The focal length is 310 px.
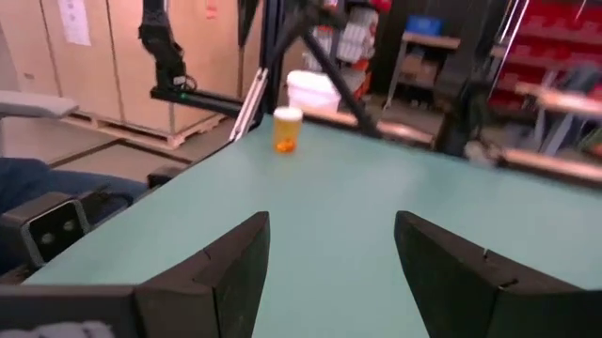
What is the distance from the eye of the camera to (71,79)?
86.00 inches

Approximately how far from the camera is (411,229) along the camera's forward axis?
0.298 feet

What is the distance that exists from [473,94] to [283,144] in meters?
0.323

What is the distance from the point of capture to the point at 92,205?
0.916ft

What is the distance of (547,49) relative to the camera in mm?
3417

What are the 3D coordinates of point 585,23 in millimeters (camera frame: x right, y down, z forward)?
(3046, -1579, 3252)

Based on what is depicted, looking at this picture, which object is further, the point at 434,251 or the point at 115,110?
the point at 115,110

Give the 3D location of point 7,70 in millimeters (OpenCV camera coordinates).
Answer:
(-2180, -738, 2232)

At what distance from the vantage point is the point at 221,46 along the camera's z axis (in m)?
2.410

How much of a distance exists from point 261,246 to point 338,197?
0.313 m

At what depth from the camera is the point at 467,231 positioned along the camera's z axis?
364 millimetres

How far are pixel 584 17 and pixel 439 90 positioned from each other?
13.667 feet

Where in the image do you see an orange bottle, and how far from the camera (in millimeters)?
(287, 129), 482 millimeters

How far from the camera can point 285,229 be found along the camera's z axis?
32.7 cm

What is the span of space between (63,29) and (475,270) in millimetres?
2716

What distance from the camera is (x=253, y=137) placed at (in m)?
0.533

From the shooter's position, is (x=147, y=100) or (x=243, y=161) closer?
(x=243, y=161)

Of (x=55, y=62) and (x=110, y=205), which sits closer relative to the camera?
(x=110, y=205)
